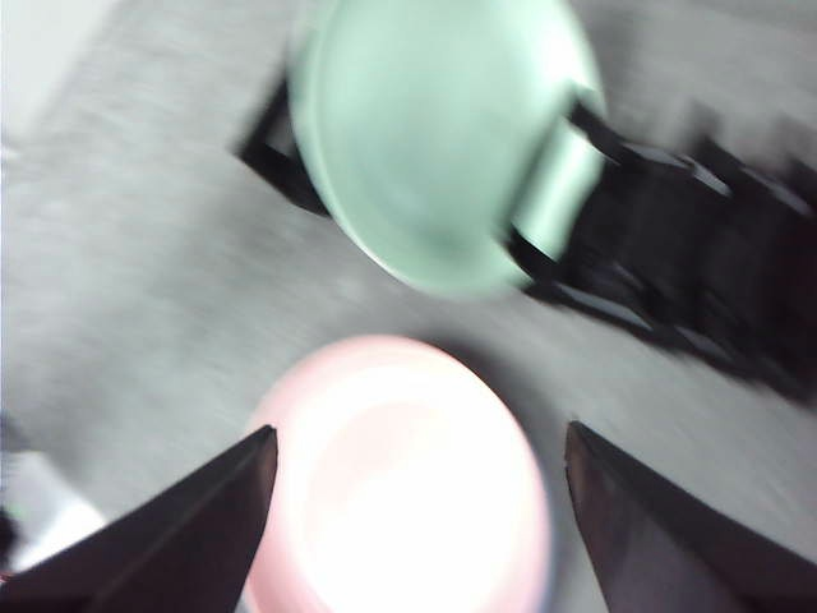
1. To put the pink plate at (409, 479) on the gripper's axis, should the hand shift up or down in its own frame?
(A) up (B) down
B
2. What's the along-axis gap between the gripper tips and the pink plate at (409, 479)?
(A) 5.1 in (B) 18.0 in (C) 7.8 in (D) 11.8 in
C
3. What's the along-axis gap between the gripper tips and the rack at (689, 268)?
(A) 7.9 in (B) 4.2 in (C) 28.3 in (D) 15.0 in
A
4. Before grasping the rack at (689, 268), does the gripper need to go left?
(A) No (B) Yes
A
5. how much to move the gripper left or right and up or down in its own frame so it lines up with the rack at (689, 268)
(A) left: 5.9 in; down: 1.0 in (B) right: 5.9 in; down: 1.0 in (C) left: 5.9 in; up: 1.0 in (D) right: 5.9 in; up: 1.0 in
B
